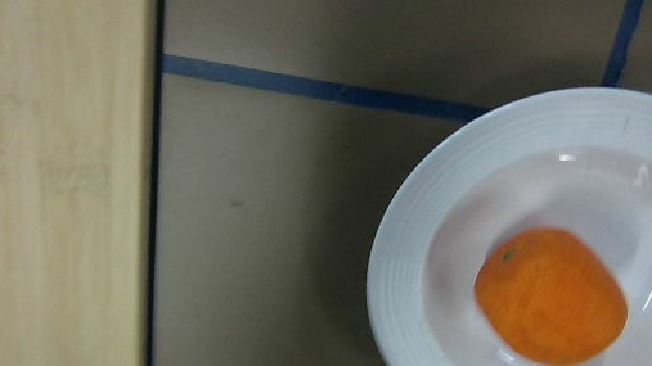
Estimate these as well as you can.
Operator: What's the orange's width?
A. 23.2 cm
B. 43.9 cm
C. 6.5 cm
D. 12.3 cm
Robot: C
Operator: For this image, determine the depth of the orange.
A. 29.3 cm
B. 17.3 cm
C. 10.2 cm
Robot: A
